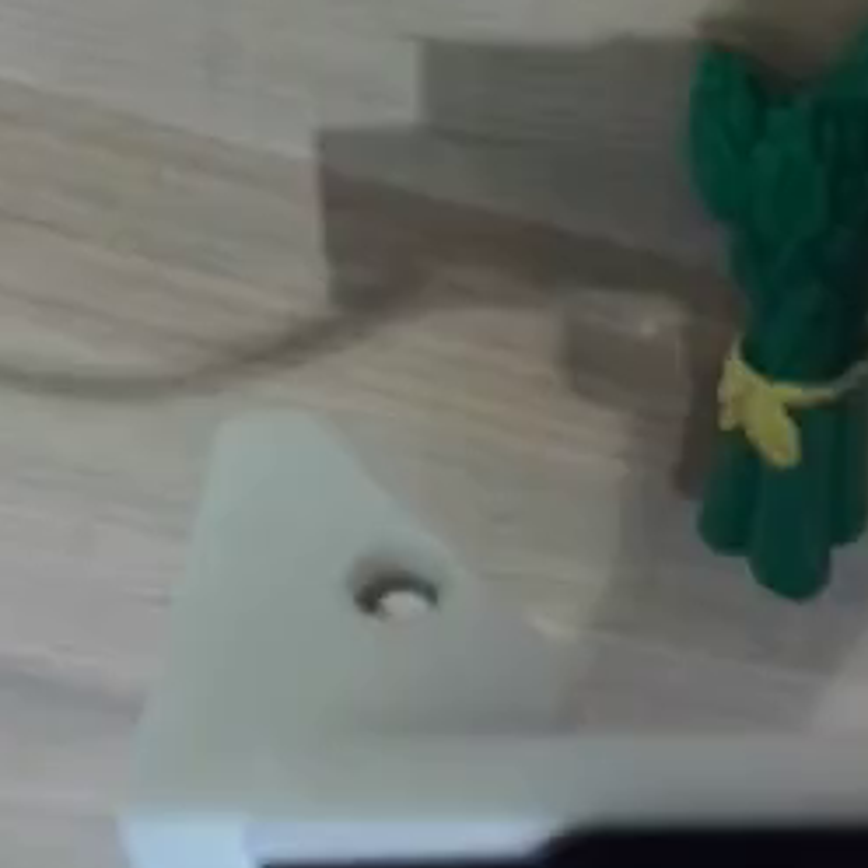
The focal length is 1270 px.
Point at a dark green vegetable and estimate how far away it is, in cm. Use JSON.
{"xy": [799, 309], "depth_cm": 18.8}
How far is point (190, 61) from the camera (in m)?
0.19
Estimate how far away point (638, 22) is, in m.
0.19
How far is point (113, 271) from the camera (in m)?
0.21
